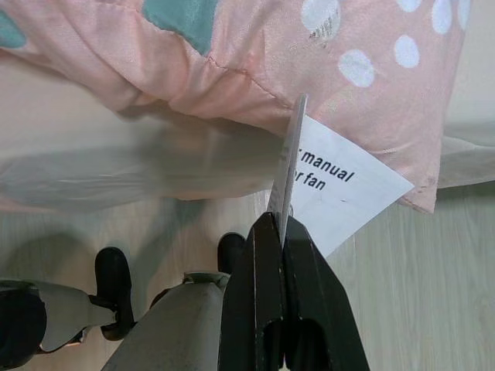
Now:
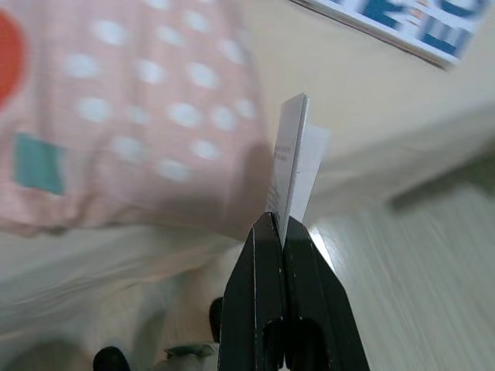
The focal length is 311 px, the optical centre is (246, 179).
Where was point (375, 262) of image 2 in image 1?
[394, 243]
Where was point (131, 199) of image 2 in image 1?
[283, 91]
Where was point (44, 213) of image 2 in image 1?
[162, 77]
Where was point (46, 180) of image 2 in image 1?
[190, 27]
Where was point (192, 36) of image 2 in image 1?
out of view
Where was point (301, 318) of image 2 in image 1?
on the gripper
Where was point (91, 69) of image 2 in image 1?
out of view
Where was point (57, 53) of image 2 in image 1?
out of view
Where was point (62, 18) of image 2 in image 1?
out of view
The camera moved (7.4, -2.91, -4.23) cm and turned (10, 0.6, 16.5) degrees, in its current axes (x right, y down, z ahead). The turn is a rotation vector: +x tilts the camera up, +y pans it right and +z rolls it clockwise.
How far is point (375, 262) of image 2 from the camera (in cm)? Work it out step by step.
Same point in image 1: (394, 243)
Lens distortion: small
Corrected for the turn = (394, 243) rotated by (-10, -0.6, -16.5) degrees = (416, 254)
Parallax in x = 416 − 375 = 41 px
Pixels from centre = 416 − 246 = 170 px
Depth = (focal length × move right − pixels from centre × move ahead) / parallax = (311 × 7.4 − 170 × (-4.23)) / 41 = (2301.4 − (-719.1)) / 41 = 3020.5 / 41 = 73.7 cm
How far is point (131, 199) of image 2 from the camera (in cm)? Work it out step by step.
Same point in image 1: (283, 91)
Lens distortion: small
Corrected for the turn = (283, 91) rotated by (-10, -0.6, -16.5) degrees = (261, 141)
Parallax in x = 261 − 131 = 130 px
Pixels from centre = 261 − 246 = 15 px
Depth = (focal length × move right − pixels from centre × move ahead) / parallax = (311 × 7.4 − 15 × (-4.23)) / 130 = (2301.4 − (-63.45)) / 130 = 2364.85 / 130 = 18.2 cm
